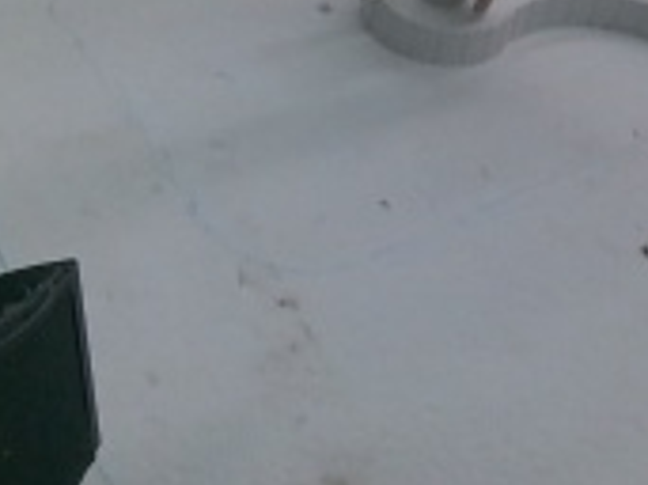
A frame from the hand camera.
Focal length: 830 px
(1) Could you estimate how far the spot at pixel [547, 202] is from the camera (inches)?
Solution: Around 10.4 inches
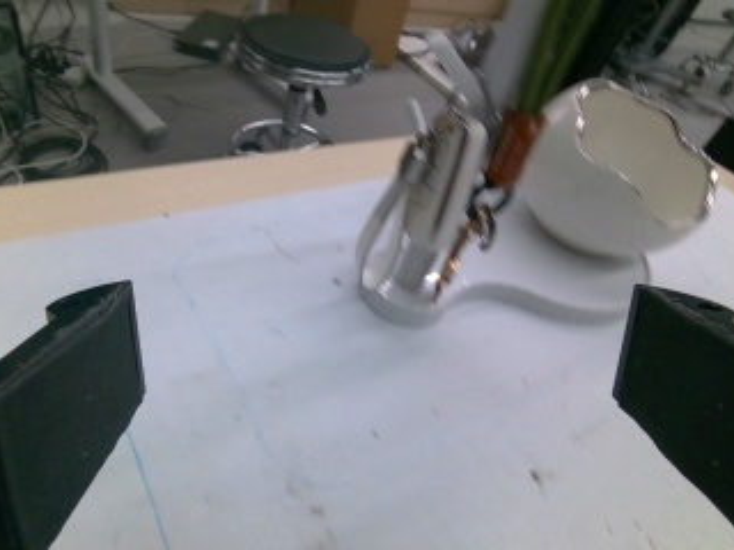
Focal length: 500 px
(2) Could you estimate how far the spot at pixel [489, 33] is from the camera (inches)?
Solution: Around 94.3 inches
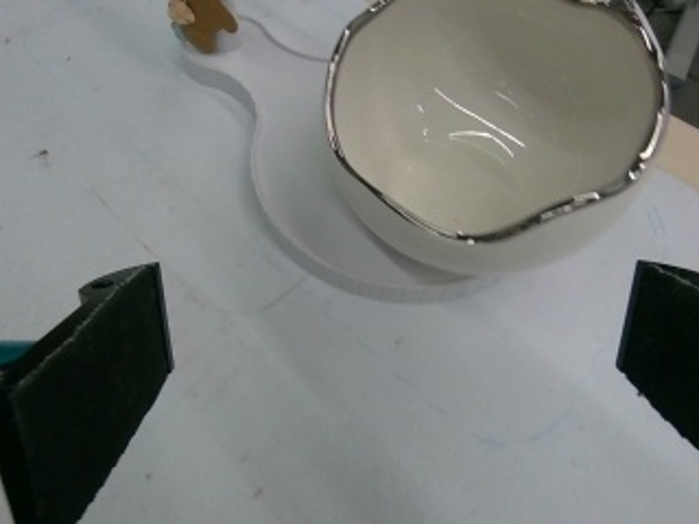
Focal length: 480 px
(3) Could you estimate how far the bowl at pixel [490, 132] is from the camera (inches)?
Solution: Around 9.7 inches
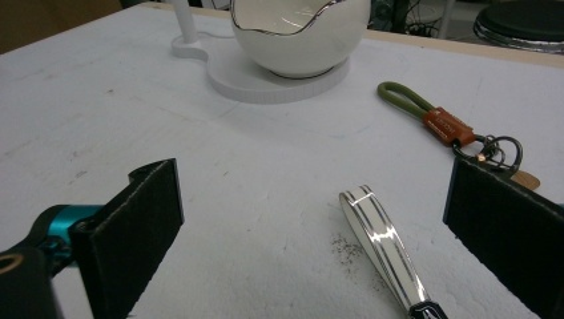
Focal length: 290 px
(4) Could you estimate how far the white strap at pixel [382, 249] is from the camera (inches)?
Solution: Around 6.3 inches
